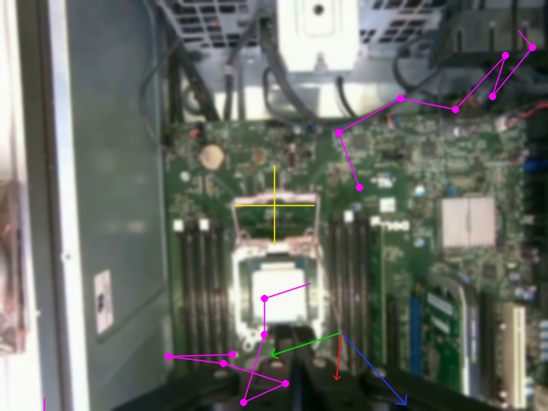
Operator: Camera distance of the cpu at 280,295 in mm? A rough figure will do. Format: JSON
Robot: {"estimate_mm": 283}
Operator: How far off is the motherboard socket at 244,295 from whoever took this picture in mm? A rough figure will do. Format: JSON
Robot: {"estimate_mm": 289}
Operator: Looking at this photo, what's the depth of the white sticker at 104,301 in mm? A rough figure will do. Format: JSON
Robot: {"estimate_mm": 180}
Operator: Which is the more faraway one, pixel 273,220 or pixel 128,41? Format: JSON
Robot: {"estimate": "pixel 273,220"}
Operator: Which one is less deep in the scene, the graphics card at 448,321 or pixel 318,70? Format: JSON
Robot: {"estimate": "pixel 318,70"}
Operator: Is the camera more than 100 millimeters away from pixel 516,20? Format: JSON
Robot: {"estimate": true}
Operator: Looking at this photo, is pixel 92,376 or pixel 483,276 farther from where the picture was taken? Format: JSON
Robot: {"estimate": "pixel 483,276"}
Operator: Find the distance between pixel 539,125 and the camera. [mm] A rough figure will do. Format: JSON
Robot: {"estimate_mm": 277}
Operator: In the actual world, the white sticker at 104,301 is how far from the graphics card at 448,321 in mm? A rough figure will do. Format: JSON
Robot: {"estimate_mm": 222}
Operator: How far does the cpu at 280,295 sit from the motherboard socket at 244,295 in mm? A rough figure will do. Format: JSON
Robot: {"estimate_mm": 31}
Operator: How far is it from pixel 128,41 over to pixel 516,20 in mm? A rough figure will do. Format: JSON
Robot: {"estimate_mm": 248}
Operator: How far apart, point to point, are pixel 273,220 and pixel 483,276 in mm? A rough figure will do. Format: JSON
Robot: {"estimate_mm": 189}
